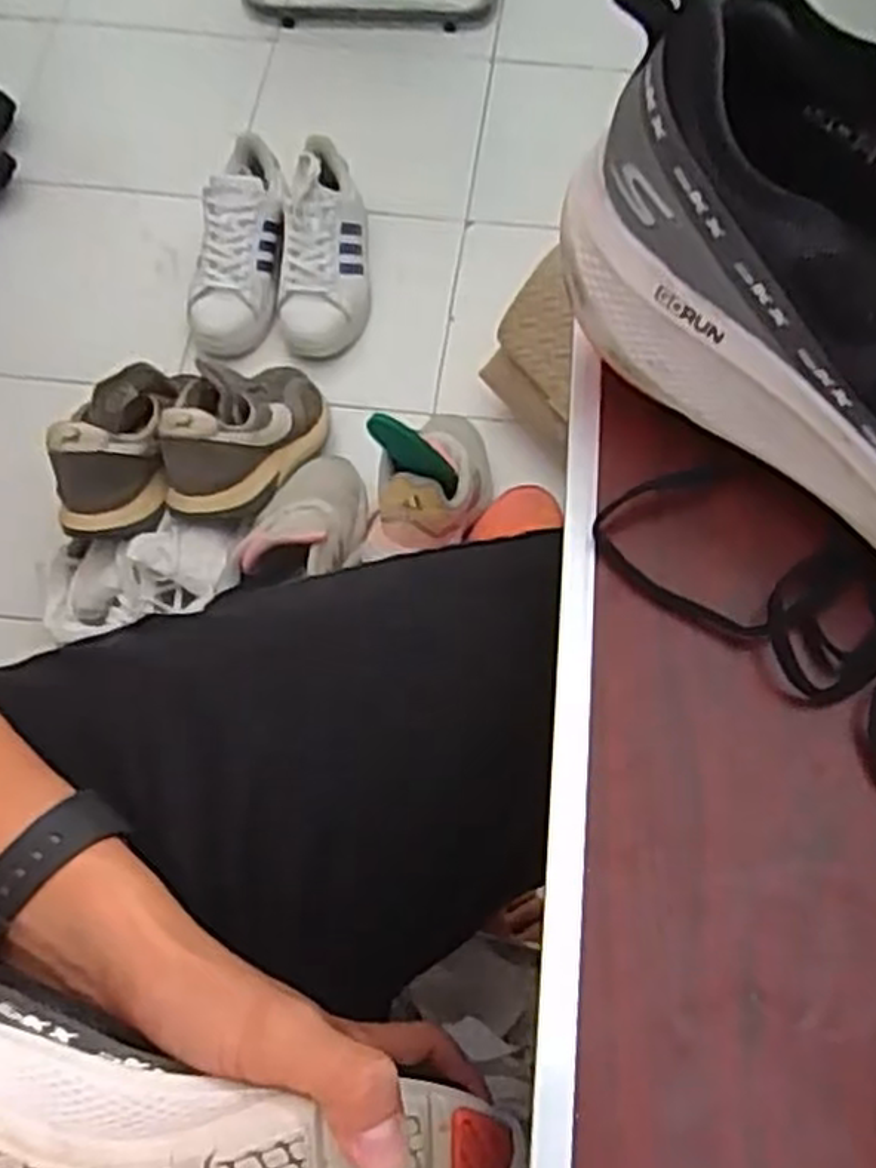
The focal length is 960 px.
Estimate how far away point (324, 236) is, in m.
1.076
